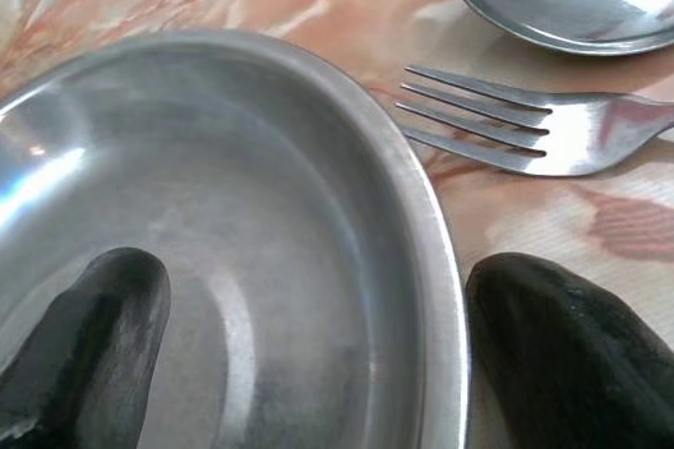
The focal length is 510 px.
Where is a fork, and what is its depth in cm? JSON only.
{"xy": [558, 134], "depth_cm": 10.8}
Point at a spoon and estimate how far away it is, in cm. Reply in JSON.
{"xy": [578, 14], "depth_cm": 11.1}
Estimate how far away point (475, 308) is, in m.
0.097
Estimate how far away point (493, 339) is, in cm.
8.8
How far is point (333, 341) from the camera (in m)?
0.110
